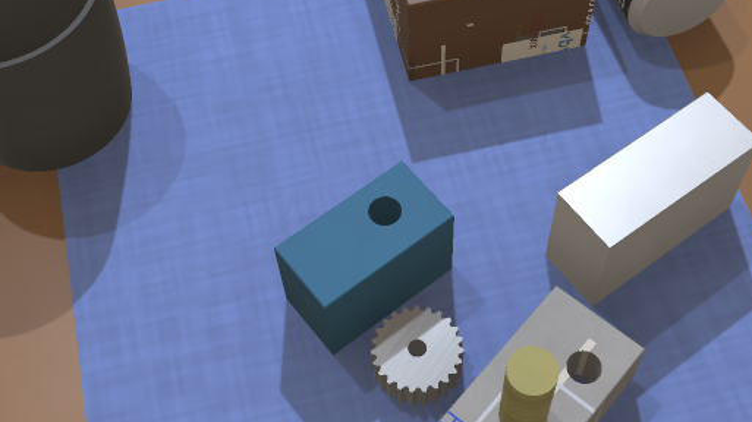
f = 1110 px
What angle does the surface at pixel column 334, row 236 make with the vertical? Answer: about 90 deg
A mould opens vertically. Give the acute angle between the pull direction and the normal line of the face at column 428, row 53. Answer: about 90 deg
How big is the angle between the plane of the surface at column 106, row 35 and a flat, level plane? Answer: about 88 deg
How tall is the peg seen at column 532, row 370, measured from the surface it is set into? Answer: about 4 centimetres
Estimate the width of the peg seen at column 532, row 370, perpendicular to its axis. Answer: about 2 centimetres
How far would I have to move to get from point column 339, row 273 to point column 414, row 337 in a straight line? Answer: about 4 centimetres
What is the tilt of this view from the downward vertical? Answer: about 30 deg
